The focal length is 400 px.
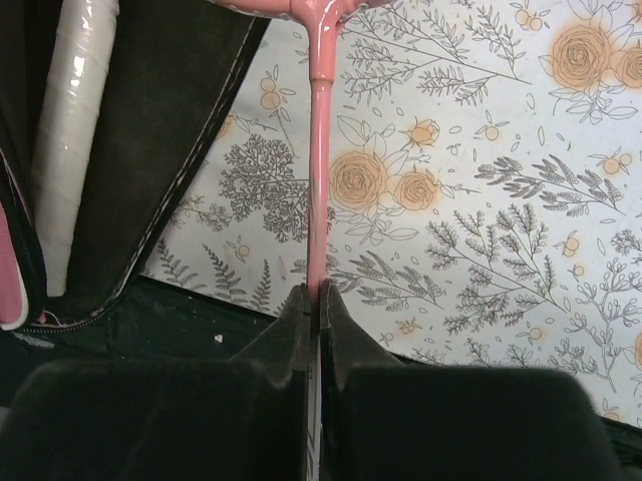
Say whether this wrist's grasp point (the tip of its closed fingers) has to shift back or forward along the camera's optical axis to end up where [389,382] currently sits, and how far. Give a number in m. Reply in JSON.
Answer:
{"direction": "back", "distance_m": 0.116}

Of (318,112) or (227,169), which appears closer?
(318,112)

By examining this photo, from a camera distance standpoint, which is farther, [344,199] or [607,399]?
[607,399]

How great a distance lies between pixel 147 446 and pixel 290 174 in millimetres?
244

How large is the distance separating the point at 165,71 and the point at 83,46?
6.7cm

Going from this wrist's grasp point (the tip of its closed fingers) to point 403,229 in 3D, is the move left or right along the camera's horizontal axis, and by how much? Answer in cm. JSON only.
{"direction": "right", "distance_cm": 5.8}

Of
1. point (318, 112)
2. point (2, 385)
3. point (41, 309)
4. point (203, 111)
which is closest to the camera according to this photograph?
point (318, 112)

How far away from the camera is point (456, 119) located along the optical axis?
0.869ft

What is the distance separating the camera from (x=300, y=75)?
25.8cm

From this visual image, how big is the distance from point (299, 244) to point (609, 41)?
24.9 centimetres

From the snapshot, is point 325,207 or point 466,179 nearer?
point 325,207

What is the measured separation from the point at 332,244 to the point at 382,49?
0.436ft

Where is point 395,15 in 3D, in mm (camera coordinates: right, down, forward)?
(49, -150, 255)

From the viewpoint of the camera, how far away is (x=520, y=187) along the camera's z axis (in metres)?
0.272

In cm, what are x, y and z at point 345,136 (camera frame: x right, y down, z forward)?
(1.6, -7.2, 26.4)

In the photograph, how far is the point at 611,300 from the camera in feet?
0.935

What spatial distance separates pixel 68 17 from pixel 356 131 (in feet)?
0.546

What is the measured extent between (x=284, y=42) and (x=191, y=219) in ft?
0.434

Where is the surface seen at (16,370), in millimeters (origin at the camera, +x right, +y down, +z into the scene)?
(-216, 89, 276)

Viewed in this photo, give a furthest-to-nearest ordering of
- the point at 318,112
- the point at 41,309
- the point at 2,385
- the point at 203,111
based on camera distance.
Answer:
1. the point at 2,385
2. the point at 203,111
3. the point at 41,309
4. the point at 318,112

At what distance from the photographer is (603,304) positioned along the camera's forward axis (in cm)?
28.5

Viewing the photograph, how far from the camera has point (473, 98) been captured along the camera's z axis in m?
0.264

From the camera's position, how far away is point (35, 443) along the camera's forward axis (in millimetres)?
30

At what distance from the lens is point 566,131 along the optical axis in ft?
0.881

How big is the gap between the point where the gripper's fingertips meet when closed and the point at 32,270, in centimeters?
12.6

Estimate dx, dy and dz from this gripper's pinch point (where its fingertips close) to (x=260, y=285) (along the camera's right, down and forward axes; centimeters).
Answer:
(-4.1, 0.9, 12.5)

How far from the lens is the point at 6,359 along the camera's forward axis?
275 mm
